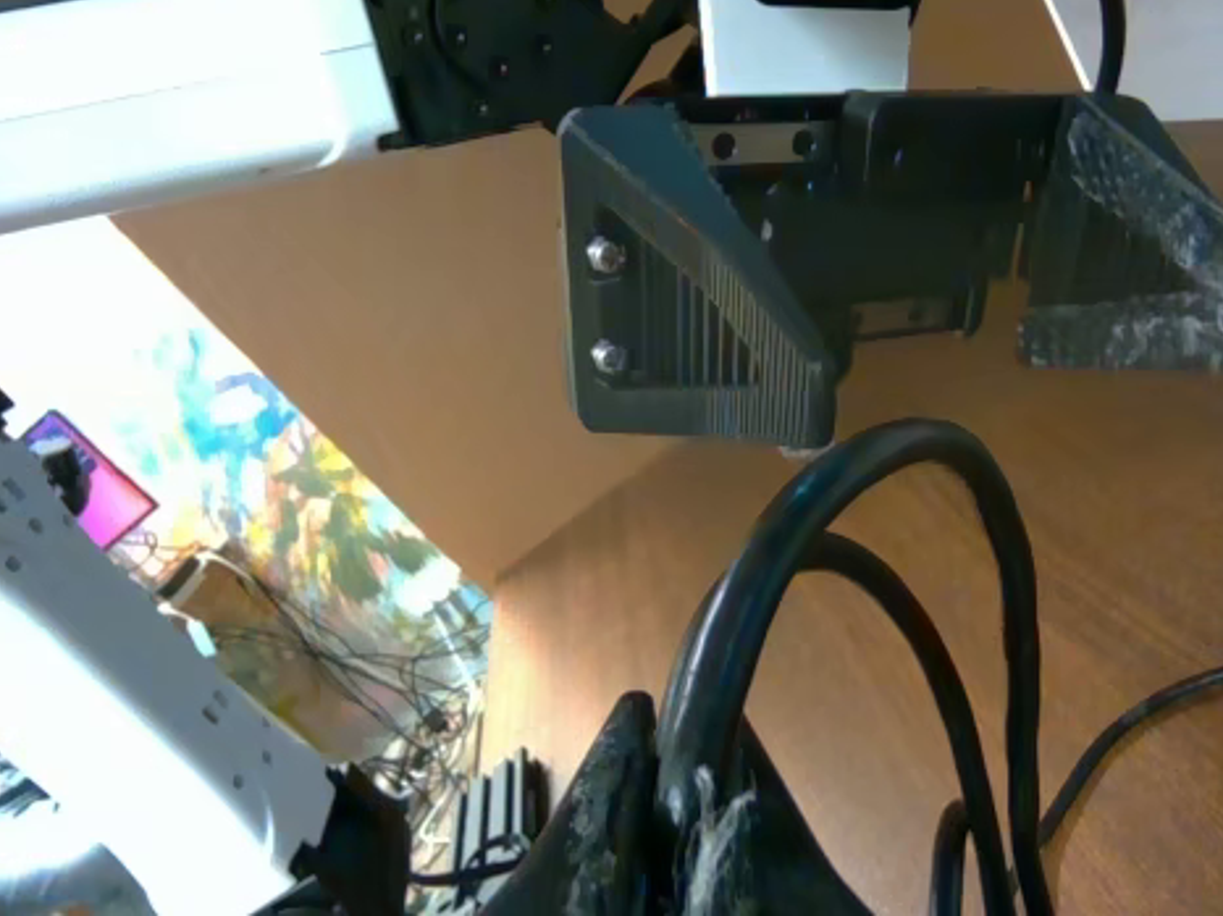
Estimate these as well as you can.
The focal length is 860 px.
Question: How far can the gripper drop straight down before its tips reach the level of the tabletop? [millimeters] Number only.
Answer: 260

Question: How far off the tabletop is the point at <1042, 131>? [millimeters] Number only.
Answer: 254

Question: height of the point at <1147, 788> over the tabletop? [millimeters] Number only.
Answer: 0

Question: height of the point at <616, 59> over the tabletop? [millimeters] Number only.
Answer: 325

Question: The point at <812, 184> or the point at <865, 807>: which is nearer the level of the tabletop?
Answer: point at <865, 807>

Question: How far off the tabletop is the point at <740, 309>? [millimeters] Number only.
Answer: 282

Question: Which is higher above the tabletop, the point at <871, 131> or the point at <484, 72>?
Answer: point at <484, 72>

